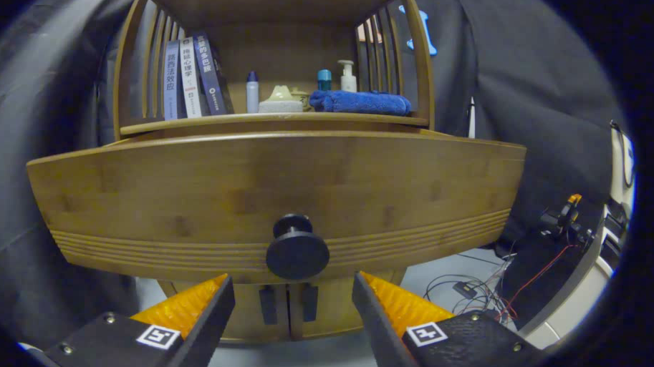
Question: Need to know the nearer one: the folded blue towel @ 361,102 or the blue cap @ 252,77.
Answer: The folded blue towel

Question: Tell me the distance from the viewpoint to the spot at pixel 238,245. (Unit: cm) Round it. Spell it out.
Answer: Fifteen centimetres

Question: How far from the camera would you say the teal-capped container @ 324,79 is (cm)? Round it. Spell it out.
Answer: Fifty-six centimetres

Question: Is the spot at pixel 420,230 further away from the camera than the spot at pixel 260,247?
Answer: Yes

